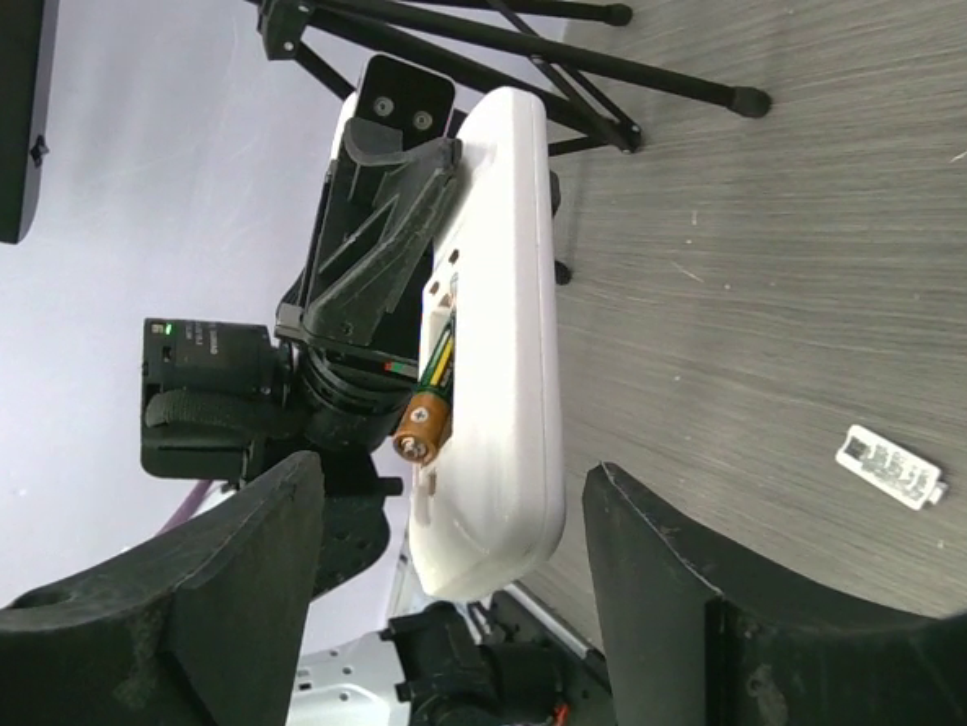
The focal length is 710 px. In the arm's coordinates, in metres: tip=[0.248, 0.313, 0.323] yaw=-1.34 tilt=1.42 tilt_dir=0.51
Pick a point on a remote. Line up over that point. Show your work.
Remote: at (498, 327)
Going straight down, the gripper lands at: (452, 473)
Error right in the image ≈ 0.013 m
Error up in the image ≈ 0.030 m
Image right, in the arm's axes = (cos(yaw), sin(yaw)) = (cos(-1.34), sin(-1.34)) = (0.229, -0.973)
Image up, in the arm's axes = (-sin(yaw), cos(yaw)) = (0.973, 0.229)
Move = error right * image right + error up * image up = 0.013 * (0.229, -0.973) + 0.030 * (0.973, 0.229) = (0.032, -0.006) m
Target = tip + move = (0.248, 0.313) + (0.032, -0.006) = (0.280, 0.307) m
Distance to move = sqrt(0.032^2 + (-0.006)^2) = 0.033 m
Lined up to begin with (within 0.02 m)? 0.033 >= 0.02, so no
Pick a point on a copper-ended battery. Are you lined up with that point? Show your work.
Copper-ended battery: at (419, 428)
Going straight down, the gripper lands at: (452, 473)
Error right in the image ≈ -0.007 m
Error up in the image ≈ 0.012 m
Image right, in the arm's axes = (cos(yaw), sin(yaw)) = (cos(-1.34), sin(-1.34)) = (0.229, -0.973)
Image up, in the arm's axes = (-sin(yaw), cos(yaw)) = (0.973, 0.229)
Move = error right * image right + error up * image up = -0.007 * (0.229, -0.973) + 0.012 * (0.973, 0.229) = (0.010, 0.010) m
Target = tip + move = (0.248, 0.313) + (0.010, 0.010) = (0.258, 0.323) m
Distance to move = sqrt(0.010^2 + 0.010^2) = 0.014 m
Lined up (within 0.02 m)? 0.014 < 0.02, so yes
